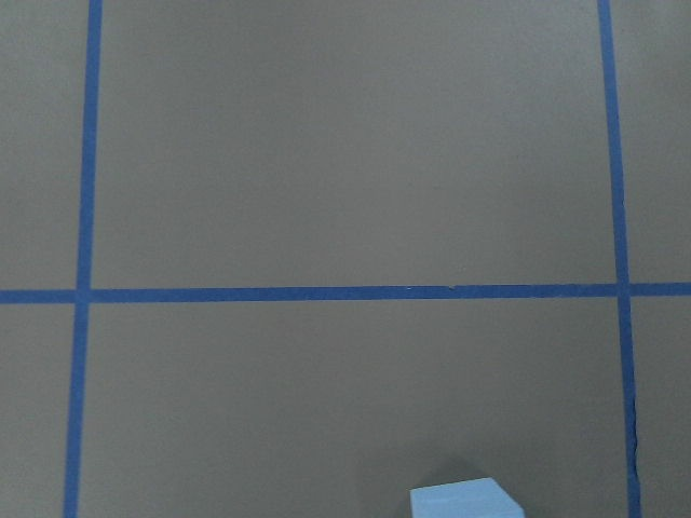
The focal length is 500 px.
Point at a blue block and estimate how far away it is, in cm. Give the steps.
Pixel: (473, 499)
Edges: (410, 498), (510, 498)
Span in the image = 510 - 410 = 100 px
Physical span: about 7.4 cm
Depth = focal length * physical span / span in the image = 500 * 7.4 / 100 = 37.0 cm
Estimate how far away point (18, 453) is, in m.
0.35
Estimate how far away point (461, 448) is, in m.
0.36
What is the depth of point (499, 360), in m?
0.37
